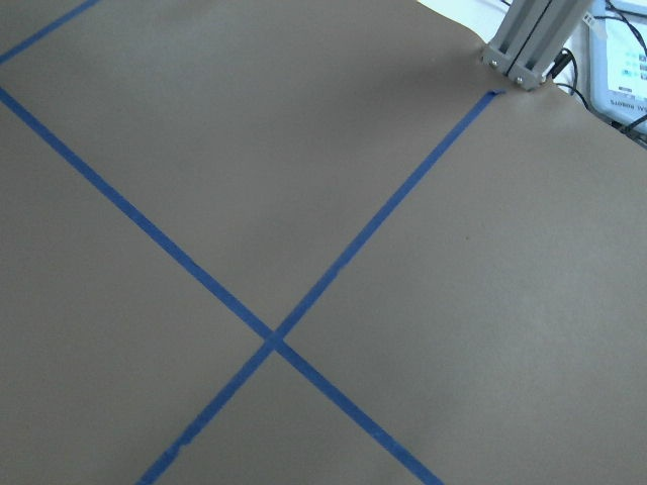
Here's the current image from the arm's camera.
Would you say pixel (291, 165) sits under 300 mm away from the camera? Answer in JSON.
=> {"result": false}
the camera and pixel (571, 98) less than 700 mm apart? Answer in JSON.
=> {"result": true}
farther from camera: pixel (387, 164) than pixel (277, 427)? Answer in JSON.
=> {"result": true}
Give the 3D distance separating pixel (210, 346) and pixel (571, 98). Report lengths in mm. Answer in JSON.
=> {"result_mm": 449}
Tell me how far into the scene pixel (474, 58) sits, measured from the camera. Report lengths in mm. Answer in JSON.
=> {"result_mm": 518}
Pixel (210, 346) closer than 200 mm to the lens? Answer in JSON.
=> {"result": false}
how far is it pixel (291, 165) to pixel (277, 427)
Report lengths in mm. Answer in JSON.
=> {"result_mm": 234}
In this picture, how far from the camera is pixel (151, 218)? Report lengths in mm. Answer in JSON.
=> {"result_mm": 416}
